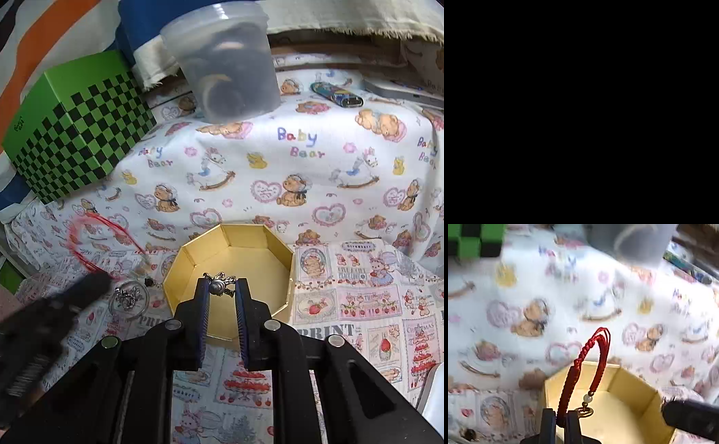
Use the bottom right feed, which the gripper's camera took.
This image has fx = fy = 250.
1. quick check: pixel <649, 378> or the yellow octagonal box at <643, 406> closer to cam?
Should be the yellow octagonal box at <643, 406>.
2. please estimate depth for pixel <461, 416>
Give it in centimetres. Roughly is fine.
Its depth is about 19 centimetres.
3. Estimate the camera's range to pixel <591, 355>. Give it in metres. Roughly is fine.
The camera is 0.25 metres from pixel <591, 355>.
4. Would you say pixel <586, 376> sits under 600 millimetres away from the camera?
Yes.
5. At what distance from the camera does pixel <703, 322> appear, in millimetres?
Roughly 263 millimetres from the viewpoint.
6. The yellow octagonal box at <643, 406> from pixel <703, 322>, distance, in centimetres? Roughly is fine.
roughly 12 centimetres
